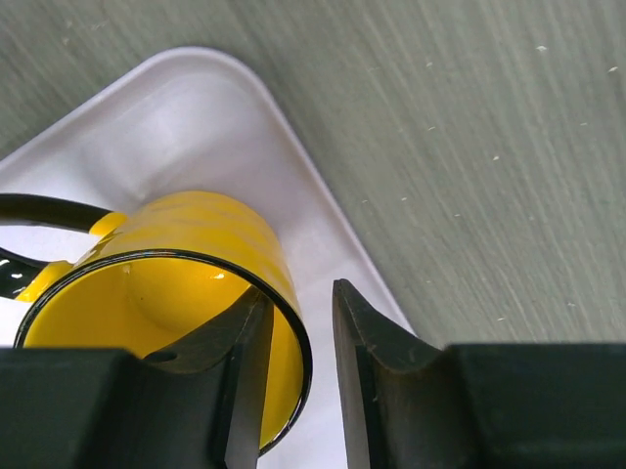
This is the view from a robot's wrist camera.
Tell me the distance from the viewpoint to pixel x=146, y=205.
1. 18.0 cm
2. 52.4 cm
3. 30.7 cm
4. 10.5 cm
1
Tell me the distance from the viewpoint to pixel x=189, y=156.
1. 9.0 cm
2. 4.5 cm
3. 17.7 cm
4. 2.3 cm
3
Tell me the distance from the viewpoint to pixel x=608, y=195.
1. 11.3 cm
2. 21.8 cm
2
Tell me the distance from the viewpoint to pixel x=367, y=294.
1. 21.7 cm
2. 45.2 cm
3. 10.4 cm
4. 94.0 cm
1
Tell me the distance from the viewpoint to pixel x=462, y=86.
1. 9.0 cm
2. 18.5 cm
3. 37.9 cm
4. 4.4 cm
2
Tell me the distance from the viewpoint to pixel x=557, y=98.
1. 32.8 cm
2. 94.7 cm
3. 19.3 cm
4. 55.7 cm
3
